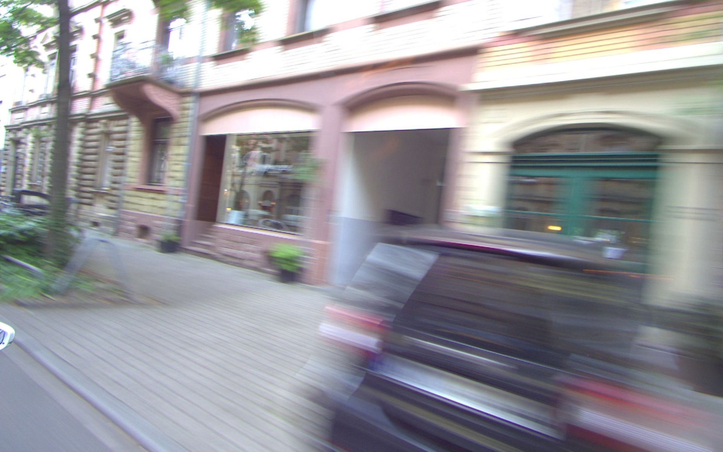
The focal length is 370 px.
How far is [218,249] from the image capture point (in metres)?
9.70

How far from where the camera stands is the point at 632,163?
5.14 meters

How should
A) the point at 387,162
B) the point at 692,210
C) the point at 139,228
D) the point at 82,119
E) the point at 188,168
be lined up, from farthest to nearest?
the point at 82,119 → the point at 139,228 → the point at 188,168 → the point at 387,162 → the point at 692,210

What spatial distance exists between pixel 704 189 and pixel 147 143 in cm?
1367

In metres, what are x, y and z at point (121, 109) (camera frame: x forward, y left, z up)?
(11.54, 7.50, 3.78)

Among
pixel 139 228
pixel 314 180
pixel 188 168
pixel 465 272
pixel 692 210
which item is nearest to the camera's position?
pixel 465 272

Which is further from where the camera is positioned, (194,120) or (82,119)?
(82,119)

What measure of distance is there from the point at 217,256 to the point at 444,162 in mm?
7922

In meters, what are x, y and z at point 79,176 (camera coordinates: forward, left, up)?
(14.26, 10.88, 2.22)

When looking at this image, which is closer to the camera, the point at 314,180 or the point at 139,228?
the point at 314,180

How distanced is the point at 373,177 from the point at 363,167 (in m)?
0.54

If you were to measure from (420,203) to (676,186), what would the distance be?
7442mm

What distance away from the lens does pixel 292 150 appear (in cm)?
1451

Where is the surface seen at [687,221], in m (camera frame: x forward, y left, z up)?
(4.64, -4.05, 0.18)

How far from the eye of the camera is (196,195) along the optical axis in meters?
10.7

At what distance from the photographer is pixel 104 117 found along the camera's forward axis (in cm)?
1339

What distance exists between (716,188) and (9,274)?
31.3 ft

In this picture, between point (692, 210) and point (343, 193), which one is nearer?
point (692, 210)

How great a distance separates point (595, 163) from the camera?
537 centimetres

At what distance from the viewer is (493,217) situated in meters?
5.90

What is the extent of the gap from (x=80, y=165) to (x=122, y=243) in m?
5.31

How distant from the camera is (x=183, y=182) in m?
10.7

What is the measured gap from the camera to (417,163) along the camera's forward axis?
11421 millimetres
